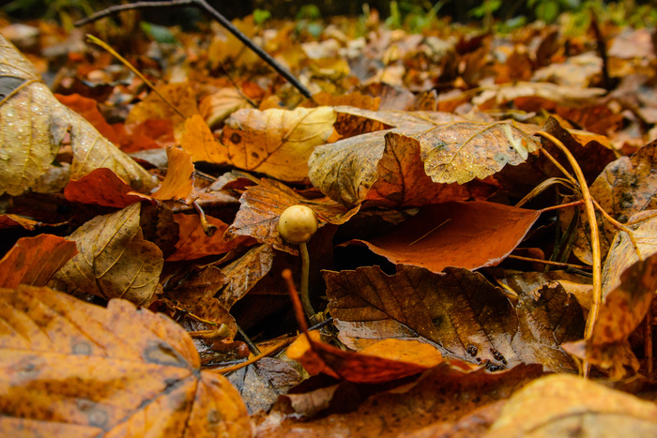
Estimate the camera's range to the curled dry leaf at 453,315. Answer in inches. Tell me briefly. 5.9 inches from the camera.
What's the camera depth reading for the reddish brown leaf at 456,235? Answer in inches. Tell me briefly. About 6.9 inches from the camera.
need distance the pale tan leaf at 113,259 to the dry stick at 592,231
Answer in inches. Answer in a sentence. It comes to 6.1 inches.
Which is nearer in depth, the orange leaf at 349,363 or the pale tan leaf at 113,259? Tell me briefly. The orange leaf.
